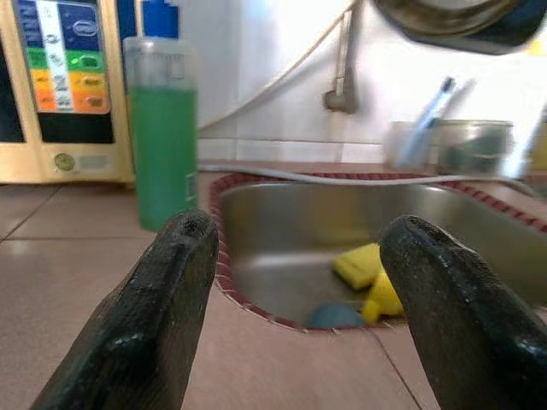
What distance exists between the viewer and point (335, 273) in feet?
1.875

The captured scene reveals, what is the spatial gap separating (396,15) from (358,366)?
51.7 centimetres

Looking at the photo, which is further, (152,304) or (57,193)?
(57,193)

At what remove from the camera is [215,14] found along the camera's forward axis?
0.503 meters

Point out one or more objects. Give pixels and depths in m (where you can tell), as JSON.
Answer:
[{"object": "dull grey steel sink", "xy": [342, 231]}, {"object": "blue cap", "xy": [160, 20], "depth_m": 0.281}]

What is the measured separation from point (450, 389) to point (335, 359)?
147 millimetres

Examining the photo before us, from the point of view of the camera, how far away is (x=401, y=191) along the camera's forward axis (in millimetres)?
574

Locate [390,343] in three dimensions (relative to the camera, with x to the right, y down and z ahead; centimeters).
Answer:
(7.4, 9.1, 22.1)

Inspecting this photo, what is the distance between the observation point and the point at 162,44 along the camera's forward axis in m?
0.285

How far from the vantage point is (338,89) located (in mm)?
551

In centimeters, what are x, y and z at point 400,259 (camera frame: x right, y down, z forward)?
(3.4, 1.6, 9.4)

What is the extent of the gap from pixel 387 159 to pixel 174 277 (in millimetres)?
599

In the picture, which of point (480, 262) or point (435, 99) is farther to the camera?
point (435, 99)

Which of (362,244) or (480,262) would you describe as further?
(362,244)

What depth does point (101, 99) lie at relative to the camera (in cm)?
35.4

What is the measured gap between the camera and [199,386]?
0.599 feet

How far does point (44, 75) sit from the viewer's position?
0.335m

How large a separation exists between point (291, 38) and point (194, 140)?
30.1 cm
